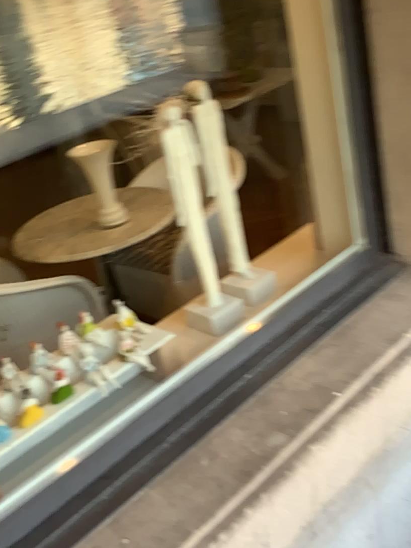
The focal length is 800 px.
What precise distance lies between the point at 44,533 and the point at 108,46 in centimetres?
364

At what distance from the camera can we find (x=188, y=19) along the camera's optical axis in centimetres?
439

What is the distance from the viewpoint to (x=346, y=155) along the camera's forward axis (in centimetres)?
182

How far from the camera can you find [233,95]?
4.39 m

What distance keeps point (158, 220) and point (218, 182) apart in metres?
1.23

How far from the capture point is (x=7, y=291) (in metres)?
2.66

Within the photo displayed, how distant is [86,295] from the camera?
2875 mm

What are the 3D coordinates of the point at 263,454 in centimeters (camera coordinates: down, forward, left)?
(31, 137, -10)

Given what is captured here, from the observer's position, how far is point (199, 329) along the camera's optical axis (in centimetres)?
187

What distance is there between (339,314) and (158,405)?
1.55 feet

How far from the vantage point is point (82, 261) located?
294 cm

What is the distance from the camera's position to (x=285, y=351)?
1610 mm

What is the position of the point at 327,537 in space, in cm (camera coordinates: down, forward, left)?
(47, 145, -22)

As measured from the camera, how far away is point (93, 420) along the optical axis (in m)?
1.63

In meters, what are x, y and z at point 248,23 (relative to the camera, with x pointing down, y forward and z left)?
(-1.37, 4.31, -0.24)
